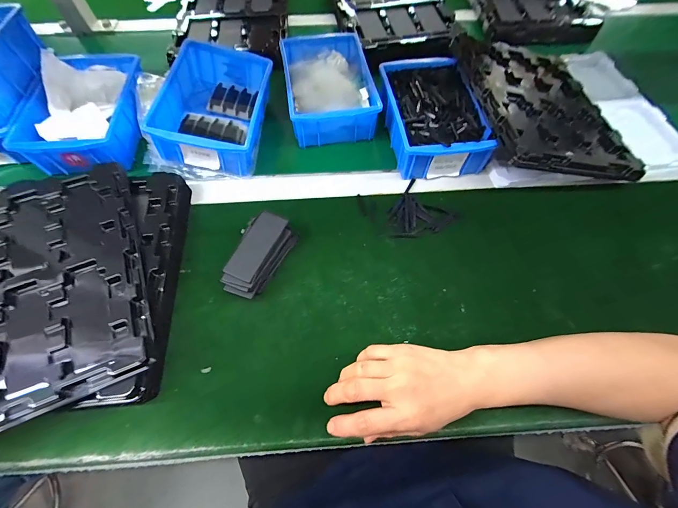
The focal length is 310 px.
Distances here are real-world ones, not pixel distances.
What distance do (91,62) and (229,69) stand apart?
219 mm

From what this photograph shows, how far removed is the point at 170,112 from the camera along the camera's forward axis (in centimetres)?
44.7

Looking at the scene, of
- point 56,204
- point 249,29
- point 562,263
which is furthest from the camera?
point 249,29

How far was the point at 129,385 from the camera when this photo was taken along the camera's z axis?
29.1 cm

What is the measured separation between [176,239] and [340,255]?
0.682 ft

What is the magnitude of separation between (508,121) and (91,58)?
0.640 metres

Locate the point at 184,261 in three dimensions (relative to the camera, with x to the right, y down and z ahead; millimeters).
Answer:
(-195, 10, 392)

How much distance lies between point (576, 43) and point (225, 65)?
0.730 metres

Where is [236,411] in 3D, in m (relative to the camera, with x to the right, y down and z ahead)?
(-0.104, 0.160, 0.314)

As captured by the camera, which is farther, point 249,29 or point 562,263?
point 249,29

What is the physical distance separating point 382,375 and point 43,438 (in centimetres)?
34.1

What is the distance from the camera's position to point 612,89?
1.933 ft

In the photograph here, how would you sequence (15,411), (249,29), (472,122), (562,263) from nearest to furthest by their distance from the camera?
(15,411) → (472,122) → (562,263) → (249,29)

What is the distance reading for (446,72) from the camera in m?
0.497

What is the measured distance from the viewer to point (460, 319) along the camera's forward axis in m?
0.359

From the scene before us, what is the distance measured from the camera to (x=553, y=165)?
1.312 ft

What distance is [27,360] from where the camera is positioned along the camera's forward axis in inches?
11.50

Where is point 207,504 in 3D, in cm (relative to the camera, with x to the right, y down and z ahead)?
(-41.4, 79.3, 97.8)

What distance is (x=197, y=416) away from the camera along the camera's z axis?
0.312 m

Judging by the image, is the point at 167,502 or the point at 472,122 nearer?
the point at 472,122

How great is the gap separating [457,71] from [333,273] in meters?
0.388

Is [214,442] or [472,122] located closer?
[214,442]

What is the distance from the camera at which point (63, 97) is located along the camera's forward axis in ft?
1.540
